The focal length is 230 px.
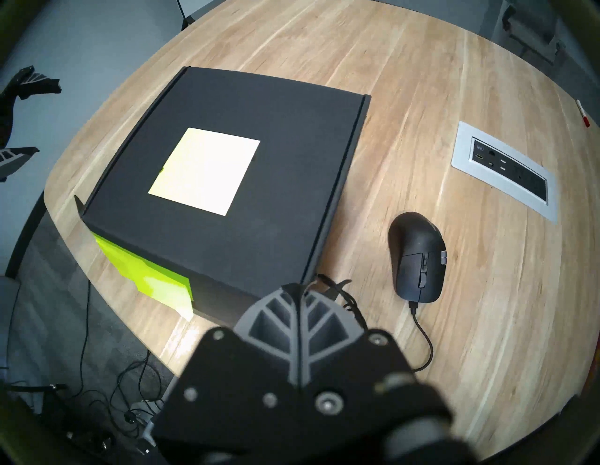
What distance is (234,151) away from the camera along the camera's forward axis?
19.6 cm

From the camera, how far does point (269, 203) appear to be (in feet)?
0.580

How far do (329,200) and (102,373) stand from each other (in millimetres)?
1481

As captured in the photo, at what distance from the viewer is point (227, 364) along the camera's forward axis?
0.063 meters

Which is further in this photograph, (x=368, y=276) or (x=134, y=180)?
(x=368, y=276)

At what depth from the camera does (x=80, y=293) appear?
106.6cm

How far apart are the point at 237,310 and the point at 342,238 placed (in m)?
0.182

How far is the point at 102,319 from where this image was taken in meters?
1.014

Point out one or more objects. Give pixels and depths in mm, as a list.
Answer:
- socket plate (504,174): 348 mm
- black mouse (416,256): 272 mm

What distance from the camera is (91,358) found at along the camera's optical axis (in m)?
0.943

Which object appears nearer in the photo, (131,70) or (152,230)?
(152,230)

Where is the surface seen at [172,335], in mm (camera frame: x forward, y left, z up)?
(287, 170, -150)

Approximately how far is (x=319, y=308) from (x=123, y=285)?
0.355m

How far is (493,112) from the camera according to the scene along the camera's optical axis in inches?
15.80

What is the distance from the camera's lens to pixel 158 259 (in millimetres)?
171

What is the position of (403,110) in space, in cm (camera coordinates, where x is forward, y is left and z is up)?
(40.3, -20.0, 21.7)

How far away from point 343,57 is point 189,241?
52.0 cm

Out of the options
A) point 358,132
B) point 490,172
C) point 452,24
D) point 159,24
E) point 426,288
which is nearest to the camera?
point 358,132
